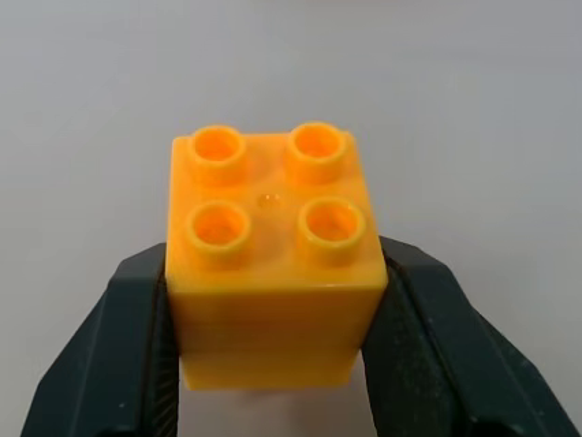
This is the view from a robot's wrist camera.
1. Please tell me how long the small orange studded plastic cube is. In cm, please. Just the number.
4.4
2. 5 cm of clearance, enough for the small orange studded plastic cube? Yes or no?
Yes.
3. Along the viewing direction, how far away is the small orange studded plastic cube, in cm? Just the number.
7.6
